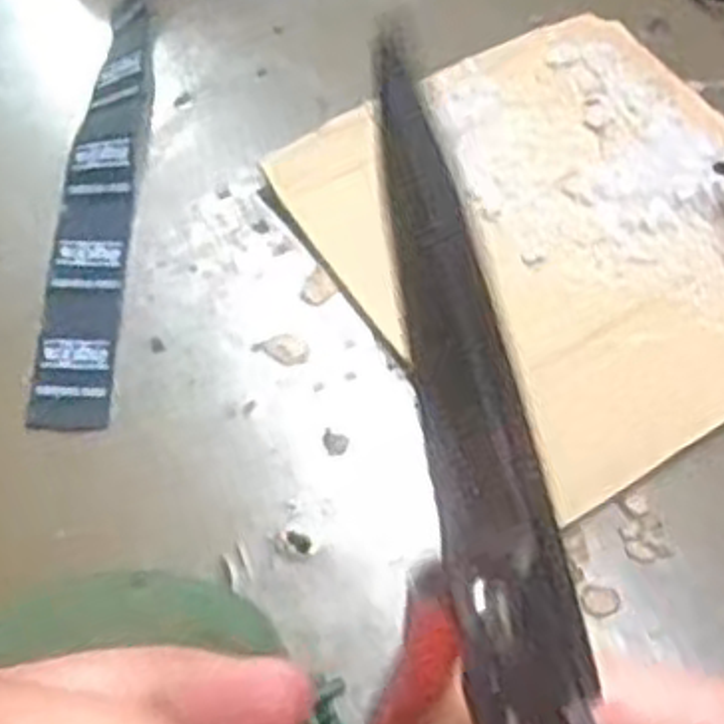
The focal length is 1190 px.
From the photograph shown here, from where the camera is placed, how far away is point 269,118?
413 millimetres

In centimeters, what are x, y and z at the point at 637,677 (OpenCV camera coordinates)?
(4.0, 4.6, 17.7)

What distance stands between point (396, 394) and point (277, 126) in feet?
0.363

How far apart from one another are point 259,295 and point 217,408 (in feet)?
0.138

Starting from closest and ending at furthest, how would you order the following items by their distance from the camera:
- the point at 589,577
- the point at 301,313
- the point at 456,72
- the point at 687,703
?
the point at 687,703 → the point at 589,577 → the point at 301,313 → the point at 456,72

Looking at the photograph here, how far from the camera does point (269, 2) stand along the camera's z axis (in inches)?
17.58

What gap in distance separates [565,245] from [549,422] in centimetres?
6.5

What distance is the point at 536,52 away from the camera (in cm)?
43.2

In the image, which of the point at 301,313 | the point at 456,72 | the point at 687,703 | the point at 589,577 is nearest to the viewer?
the point at 687,703

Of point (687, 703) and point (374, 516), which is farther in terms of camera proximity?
point (374, 516)

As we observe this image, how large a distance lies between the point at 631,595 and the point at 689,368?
0.077 m

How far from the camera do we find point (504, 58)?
429 millimetres

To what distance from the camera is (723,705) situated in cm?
17.4

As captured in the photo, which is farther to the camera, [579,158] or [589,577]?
[579,158]

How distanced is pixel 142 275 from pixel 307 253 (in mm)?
53

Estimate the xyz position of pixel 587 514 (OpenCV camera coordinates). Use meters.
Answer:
(0.065, 0.044, 0.348)

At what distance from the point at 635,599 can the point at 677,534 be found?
0.026 meters

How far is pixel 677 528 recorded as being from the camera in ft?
1.147

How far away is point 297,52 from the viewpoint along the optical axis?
0.433m

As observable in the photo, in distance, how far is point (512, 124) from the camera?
1.352ft

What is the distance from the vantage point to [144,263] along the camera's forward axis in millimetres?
377

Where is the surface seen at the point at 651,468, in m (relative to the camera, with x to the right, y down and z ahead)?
(0.085, 0.031, 0.357)

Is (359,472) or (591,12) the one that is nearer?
(359,472)
